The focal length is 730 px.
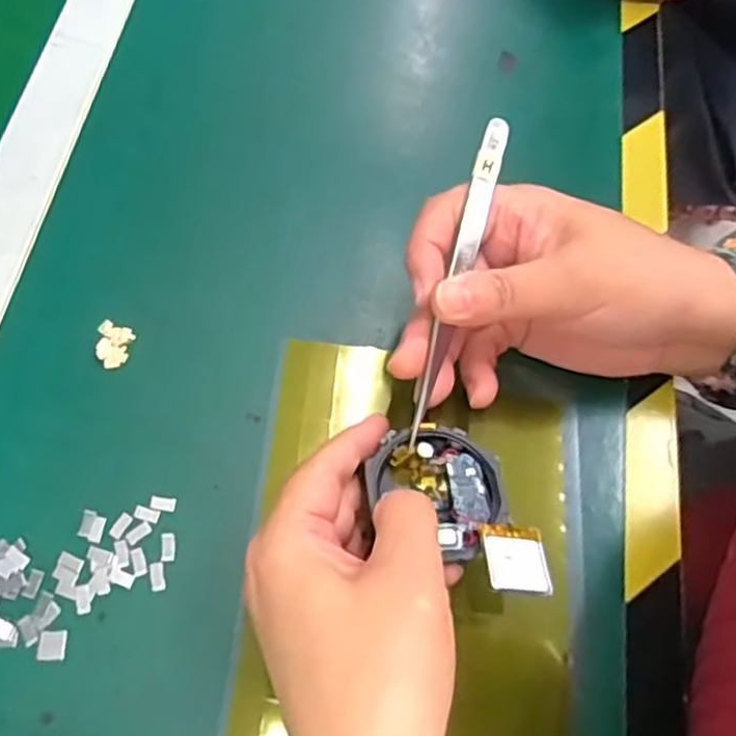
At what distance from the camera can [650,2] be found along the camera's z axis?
43.0 centimetres

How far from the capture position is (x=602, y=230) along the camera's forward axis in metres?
0.29

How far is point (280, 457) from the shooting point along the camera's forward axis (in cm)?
31.0

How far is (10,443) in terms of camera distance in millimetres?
305

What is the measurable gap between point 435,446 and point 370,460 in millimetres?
27

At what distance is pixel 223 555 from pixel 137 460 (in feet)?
0.18

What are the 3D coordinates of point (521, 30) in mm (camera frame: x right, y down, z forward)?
(86, -197, 421)

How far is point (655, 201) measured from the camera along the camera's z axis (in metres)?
0.38

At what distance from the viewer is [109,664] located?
0.909 feet

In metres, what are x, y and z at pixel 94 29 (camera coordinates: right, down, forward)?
(-0.163, -0.202, 0.399)

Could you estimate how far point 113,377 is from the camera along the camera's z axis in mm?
319

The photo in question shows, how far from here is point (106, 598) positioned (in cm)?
28.4

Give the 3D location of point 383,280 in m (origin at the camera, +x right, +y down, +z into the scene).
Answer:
(0.005, -0.043, 0.350)

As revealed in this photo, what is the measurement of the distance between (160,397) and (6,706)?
131 millimetres

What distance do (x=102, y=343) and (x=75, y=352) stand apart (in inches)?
0.53

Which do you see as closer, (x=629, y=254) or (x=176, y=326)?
(x=629, y=254)

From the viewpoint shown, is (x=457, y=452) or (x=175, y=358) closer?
(x=457, y=452)

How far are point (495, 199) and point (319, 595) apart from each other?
6.40 inches

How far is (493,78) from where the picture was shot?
0.41 m

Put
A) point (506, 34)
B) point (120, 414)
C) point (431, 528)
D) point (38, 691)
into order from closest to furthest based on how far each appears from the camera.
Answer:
1. point (431, 528)
2. point (38, 691)
3. point (120, 414)
4. point (506, 34)

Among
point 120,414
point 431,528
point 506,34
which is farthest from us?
point 506,34

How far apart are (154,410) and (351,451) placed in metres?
0.10

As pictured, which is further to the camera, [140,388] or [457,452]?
[140,388]
